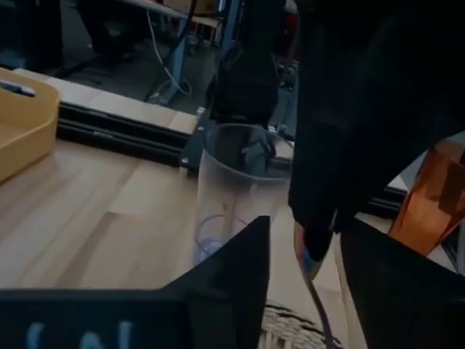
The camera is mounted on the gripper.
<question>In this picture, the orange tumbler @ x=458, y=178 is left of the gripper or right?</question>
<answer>right</answer>
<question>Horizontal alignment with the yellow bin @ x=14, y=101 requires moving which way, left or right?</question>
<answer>left</answer>
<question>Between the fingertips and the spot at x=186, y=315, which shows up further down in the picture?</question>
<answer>the spot at x=186, y=315</answer>
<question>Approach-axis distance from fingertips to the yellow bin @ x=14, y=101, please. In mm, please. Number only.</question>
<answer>293</answer>
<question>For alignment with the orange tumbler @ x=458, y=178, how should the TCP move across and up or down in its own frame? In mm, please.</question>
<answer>right by 205, then down by 75</answer>
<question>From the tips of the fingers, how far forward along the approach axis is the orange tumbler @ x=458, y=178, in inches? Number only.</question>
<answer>10.2</answer>
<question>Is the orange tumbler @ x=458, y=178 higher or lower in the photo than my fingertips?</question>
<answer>higher</answer>
